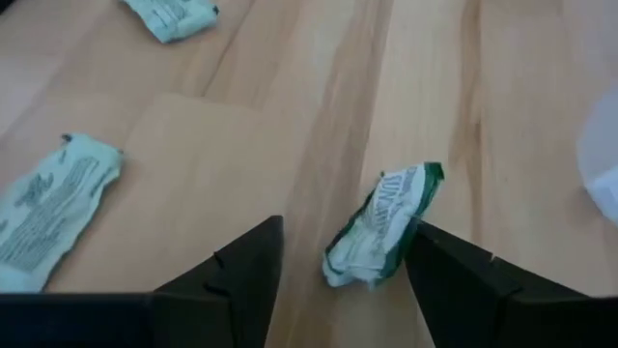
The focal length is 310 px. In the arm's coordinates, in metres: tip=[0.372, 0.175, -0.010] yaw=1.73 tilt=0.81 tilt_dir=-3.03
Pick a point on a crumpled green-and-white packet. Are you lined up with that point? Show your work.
Crumpled green-and-white packet: at (381, 227)
Spot straight below the gripper: (340, 228)
Gap right in the picture ≈ 0.010 m
Gap up in the picture ≈ -0.005 m
Picture right, in the arm's axes = (cos(yaw), sin(yaw)) = (cos(1.73), sin(1.73)) = (-0.159, 0.987)
Picture up, in the arm's axes = (-sin(yaw), cos(yaw)) = (-0.987, -0.159)
Move = gap right * picture right + gap up * picture up = 0.010 * (-0.159, 0.987) + (-0.005) * (-0.987, -0.159) = (0.003, 0.011) m
Target = tip + move = (0.372, 0.175) + (0.003, 0.011) = (0.375, 0.186) m
Length of the move = sqrt(0.003^2 + 0.011^2) = 0.011 m
Lined up (within 0.02 m)? 0.011 < 0.02, so yes
